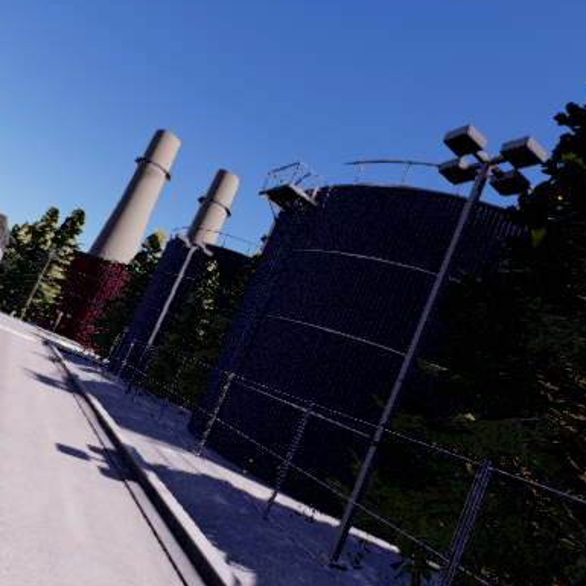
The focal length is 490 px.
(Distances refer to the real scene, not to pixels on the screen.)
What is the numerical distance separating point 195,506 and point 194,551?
367 cm

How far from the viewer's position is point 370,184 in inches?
797

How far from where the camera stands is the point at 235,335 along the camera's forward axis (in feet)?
73.8

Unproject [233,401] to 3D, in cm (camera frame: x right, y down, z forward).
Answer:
(-250, 454, 1970)

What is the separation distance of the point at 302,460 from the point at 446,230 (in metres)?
9.76

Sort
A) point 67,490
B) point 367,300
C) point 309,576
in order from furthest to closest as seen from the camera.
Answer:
point 367,300, point 309,576, point 67,490

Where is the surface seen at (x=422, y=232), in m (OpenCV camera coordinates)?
(4.65, -2.11, 18.59)

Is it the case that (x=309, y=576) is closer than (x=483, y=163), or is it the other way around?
(x=309, y=576)

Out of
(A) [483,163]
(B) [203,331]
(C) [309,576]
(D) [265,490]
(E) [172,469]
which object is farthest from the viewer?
(B) [203,331]

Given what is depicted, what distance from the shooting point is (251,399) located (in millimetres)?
18957

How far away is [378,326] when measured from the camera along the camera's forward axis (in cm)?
1778

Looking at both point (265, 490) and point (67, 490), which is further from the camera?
point (265, 490)

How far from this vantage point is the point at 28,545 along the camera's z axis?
17.8 ft

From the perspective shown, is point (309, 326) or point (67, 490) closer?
point (67, 490)

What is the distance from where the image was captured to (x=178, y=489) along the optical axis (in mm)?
11594

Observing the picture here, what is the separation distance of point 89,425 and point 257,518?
629 cm

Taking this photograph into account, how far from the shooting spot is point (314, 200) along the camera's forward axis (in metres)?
22.2

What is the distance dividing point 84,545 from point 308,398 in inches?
475

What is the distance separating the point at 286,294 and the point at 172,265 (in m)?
21.1

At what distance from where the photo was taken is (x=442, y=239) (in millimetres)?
18322

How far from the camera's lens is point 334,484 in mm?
11309

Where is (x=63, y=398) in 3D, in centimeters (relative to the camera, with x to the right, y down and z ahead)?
(-848, 389, 1699)

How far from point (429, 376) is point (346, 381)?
2838mm
